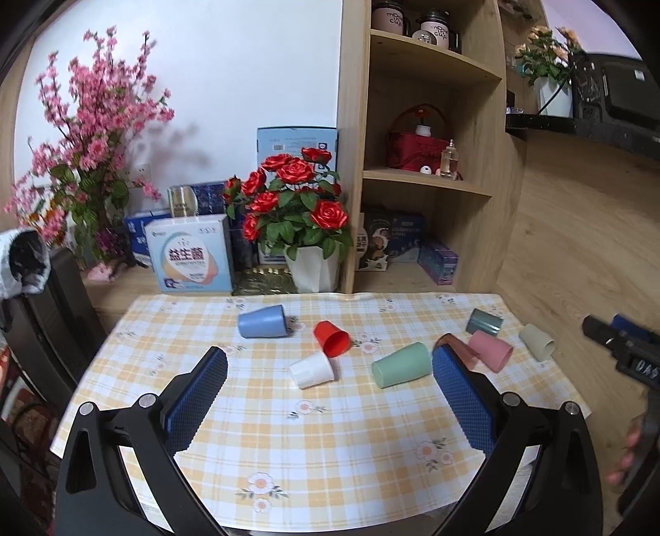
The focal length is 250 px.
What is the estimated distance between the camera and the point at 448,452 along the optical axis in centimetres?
31.4

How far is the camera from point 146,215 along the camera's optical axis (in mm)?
817

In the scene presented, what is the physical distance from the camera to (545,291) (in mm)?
531

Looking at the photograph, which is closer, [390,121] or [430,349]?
[430,349]

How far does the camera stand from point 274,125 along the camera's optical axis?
798 mm

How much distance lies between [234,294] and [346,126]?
0.607 metres

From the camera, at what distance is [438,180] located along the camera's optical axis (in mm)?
580

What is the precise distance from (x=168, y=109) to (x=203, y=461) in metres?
0.915

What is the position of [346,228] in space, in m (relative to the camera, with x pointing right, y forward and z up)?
(0.047, 0.634, 0.114)

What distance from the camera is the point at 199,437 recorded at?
322mm

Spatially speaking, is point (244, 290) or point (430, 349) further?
point (244, 290)

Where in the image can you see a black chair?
(37,313)

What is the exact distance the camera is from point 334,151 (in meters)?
0.790

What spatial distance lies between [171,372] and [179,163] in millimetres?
792

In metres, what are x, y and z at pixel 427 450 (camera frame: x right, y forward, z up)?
(0.166, 0.323, -0.293)

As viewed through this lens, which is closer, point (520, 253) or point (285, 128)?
point (520, 253)

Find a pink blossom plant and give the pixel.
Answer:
[91, 157]

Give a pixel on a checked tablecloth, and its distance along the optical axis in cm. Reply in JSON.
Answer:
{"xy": [330, 445], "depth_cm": 34.0}

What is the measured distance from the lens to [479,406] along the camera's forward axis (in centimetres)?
6.7

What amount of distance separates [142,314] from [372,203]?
2.914 ft
